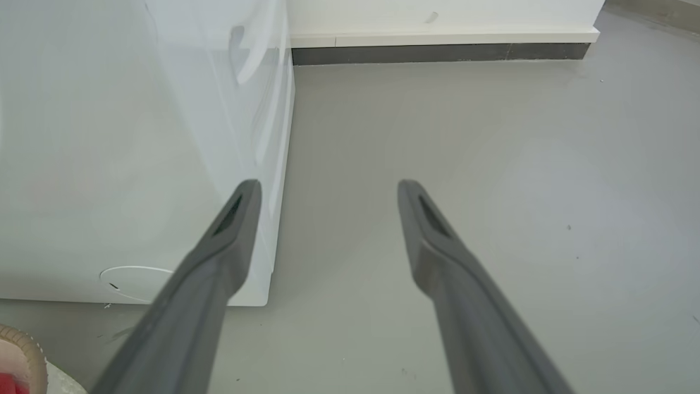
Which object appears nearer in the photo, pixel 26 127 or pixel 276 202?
pixel 26 127

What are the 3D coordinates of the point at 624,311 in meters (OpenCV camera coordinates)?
(0.347, 0.144, 0.464)

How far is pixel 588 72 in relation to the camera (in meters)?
0.789

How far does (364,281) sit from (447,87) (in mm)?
484

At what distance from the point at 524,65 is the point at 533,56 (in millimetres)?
32

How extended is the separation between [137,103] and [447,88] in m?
0.685

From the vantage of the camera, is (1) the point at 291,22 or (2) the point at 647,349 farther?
(1) the point at 291,22

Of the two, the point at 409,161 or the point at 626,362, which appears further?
the point at 409,161

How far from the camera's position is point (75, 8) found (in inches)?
5.39

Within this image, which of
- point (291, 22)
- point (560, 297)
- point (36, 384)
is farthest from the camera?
point (291, 22)

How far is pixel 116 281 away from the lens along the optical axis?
36.1cm

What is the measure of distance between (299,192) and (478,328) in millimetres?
515

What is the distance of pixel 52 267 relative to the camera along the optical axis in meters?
0.332

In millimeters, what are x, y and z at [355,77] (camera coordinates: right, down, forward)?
(12, -274, 777)

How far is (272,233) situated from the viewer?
45.5 centimetres

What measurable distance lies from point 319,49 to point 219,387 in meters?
0.680

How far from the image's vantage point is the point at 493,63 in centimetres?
80.9

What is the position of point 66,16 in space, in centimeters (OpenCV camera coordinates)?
(-12.9, -8.2, 13.9)

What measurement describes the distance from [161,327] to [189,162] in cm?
17.7

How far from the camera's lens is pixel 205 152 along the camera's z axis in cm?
21.6

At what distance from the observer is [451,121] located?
68.6 centimetres

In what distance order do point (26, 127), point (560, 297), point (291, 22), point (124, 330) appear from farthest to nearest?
point (291, 22), point (560, 297), point (124, 330), point (26, 127)

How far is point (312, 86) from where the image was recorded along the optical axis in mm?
758
